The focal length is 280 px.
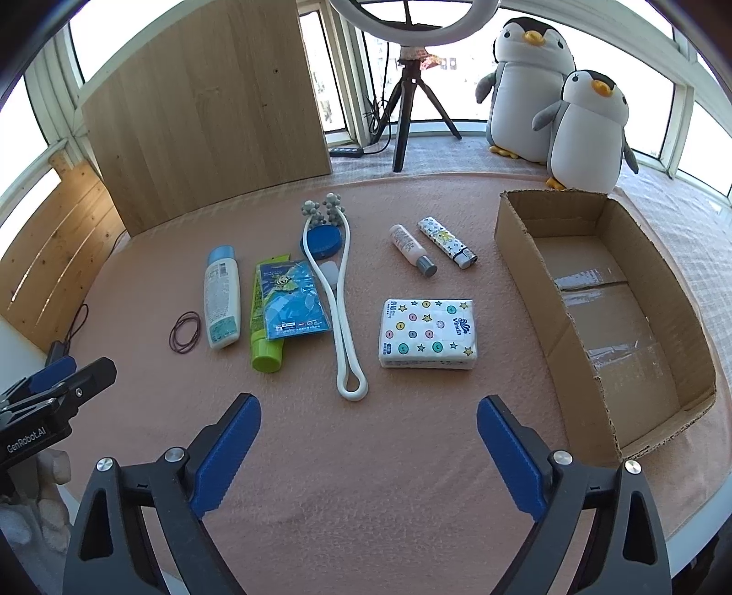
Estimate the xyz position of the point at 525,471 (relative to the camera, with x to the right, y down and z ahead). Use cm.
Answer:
(4.7, 4.5, 6.5)

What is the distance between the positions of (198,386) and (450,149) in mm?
536

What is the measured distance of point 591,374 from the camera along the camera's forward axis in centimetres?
13.3

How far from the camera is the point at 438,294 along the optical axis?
0.861 feet

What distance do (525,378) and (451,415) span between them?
0.071 meters

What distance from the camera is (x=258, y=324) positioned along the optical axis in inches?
10.09

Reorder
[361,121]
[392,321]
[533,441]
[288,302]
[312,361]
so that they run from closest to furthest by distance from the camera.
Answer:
[533,441] < [392,321] < [312,361] < [288,302] < [361,121]

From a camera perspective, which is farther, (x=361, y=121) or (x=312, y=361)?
(x=361, y=121)

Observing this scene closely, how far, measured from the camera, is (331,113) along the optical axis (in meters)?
0.469

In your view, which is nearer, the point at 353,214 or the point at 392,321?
the point at 392,321

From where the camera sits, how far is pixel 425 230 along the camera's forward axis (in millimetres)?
303

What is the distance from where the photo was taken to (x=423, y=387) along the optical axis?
21.7cm

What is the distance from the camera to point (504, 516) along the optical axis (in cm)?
14.8

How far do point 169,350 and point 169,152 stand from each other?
40.4cm

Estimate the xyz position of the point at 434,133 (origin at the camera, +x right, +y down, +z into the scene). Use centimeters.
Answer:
(13.6, -37.5, 47.4)

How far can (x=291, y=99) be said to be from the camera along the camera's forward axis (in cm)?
33.8

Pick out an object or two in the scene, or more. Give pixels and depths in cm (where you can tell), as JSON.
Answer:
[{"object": "pink felt mat", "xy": [366, 457], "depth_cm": 19.3}, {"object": "white patterned tissue pack", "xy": [427, 332], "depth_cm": 21.1}, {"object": "open brown cardboard box", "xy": [659, 366]}]

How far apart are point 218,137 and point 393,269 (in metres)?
0.406
